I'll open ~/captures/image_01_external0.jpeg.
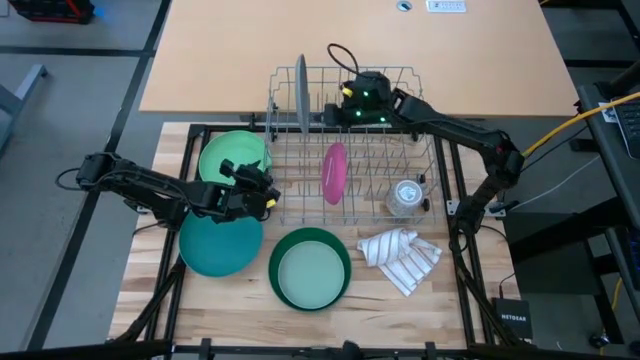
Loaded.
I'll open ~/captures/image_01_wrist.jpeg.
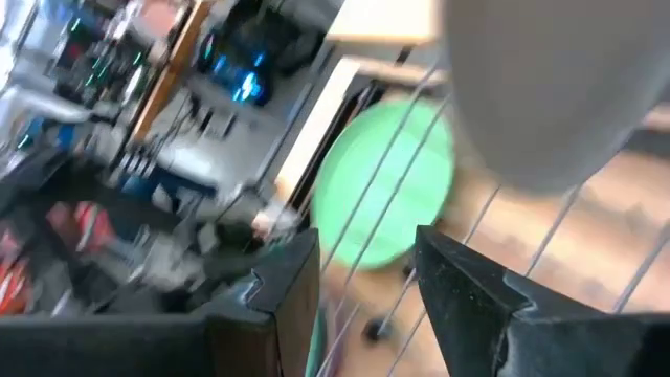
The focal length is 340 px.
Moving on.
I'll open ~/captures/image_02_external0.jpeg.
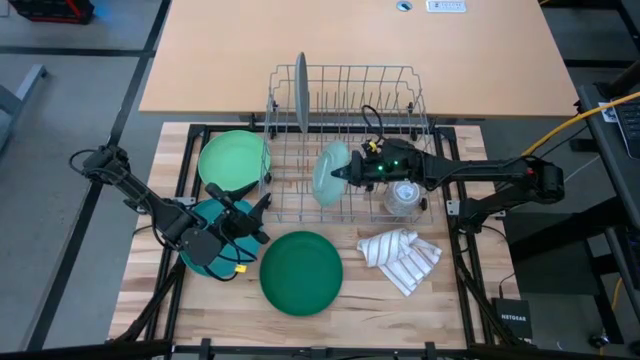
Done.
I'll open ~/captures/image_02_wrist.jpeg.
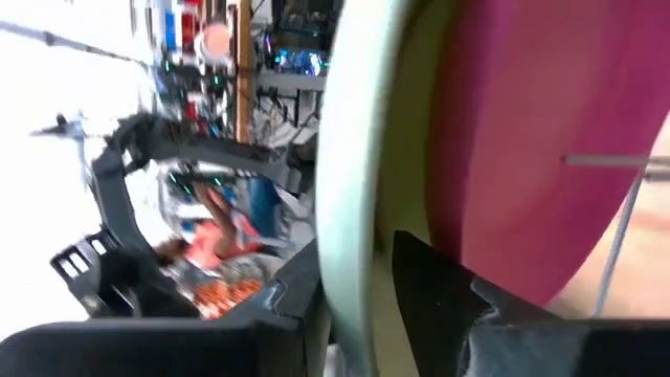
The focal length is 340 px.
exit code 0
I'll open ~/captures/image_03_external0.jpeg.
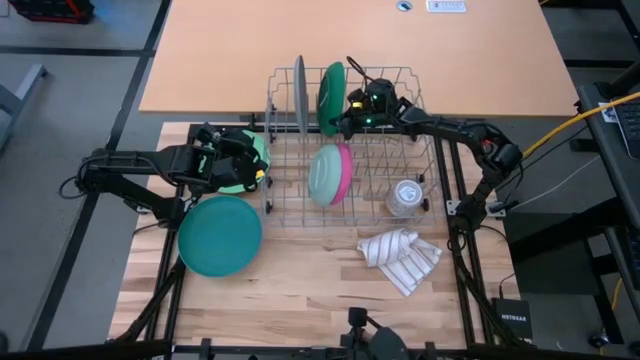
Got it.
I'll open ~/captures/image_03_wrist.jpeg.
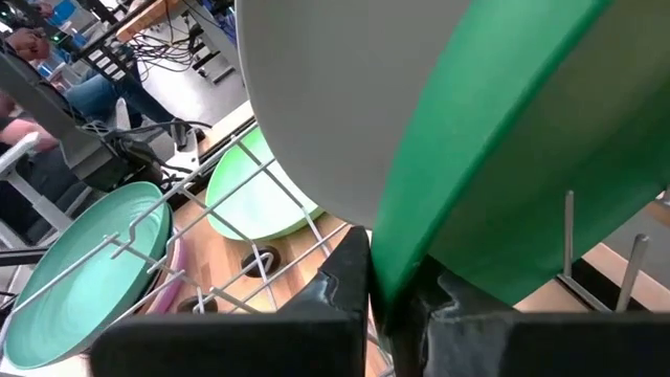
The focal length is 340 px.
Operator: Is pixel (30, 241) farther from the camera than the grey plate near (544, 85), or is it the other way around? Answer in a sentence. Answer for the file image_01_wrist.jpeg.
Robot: That would be pixel (30, 241).
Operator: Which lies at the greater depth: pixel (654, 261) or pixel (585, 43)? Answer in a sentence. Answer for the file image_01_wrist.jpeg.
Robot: Pixel (654, 261) sits farther back.
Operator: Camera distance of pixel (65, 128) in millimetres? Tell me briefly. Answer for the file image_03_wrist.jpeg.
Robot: 471 mm from the camera.
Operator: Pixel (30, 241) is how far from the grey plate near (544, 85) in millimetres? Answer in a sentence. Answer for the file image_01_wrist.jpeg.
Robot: That's roughly 486 mm.
